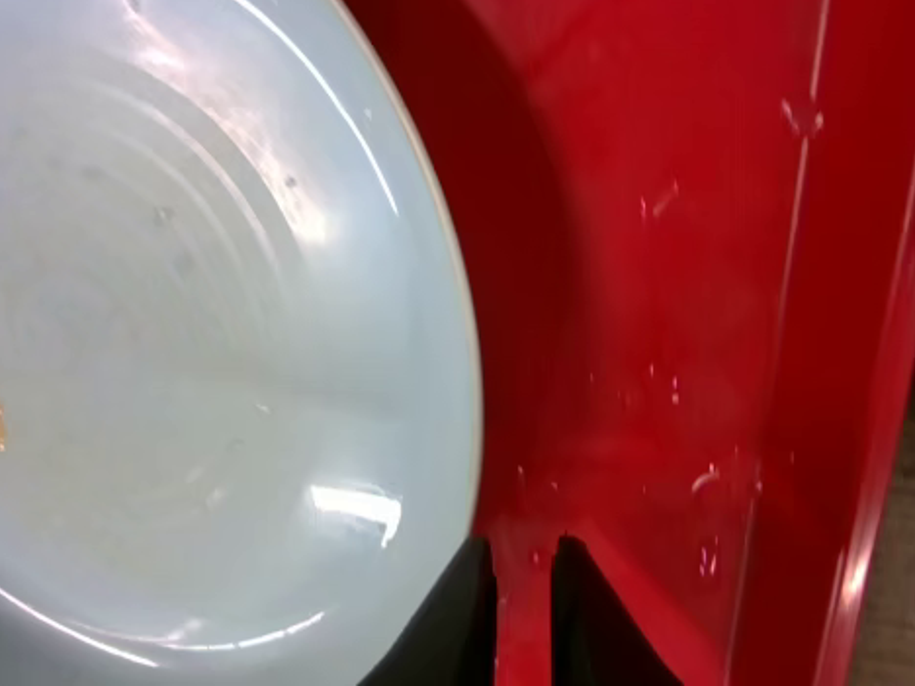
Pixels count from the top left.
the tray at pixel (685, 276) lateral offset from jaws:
27 millimeters right.
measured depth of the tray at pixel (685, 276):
105 millimeters.
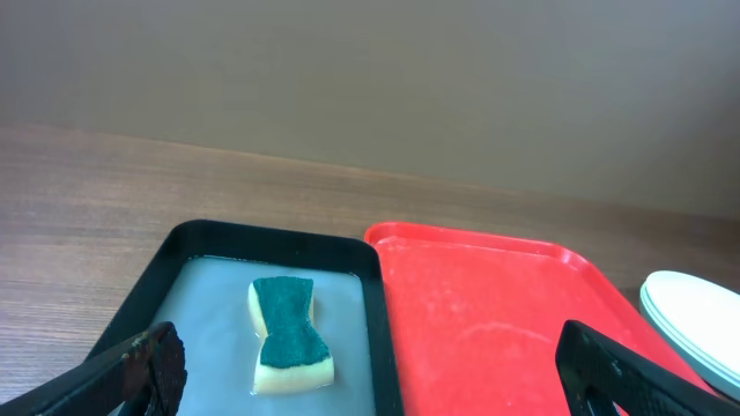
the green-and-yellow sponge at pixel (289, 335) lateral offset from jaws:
56 millimeters left.
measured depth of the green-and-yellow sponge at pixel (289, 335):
265 millimeters.
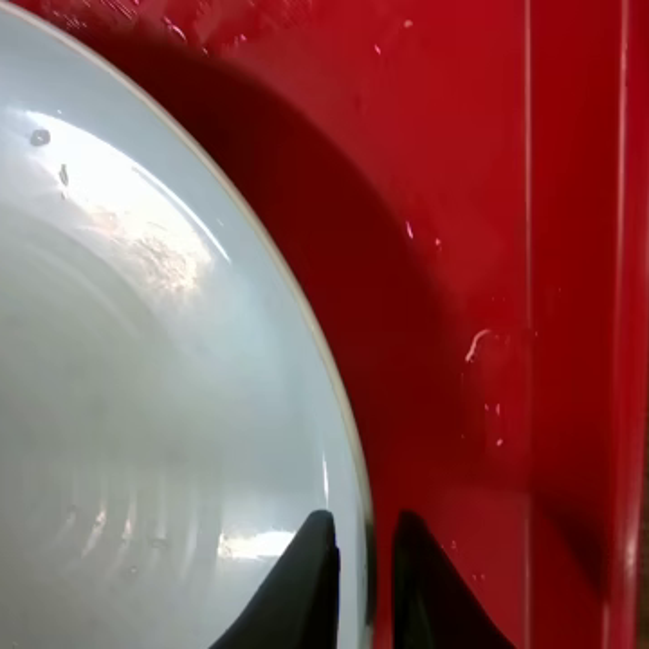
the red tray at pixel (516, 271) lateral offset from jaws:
25 millimeters right.
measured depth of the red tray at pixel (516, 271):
96 millimeters.
